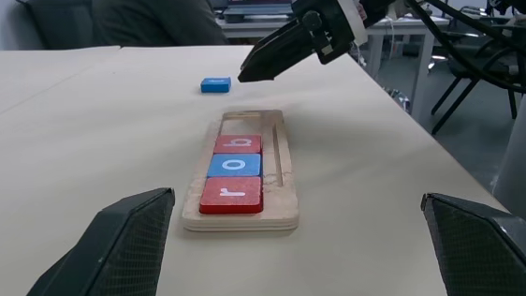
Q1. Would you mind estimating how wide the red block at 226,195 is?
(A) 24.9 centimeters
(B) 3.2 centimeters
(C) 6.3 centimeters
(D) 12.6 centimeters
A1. B

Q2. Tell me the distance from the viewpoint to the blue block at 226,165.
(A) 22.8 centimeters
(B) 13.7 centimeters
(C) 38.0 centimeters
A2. A

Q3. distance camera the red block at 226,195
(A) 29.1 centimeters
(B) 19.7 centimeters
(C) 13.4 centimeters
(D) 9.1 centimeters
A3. B

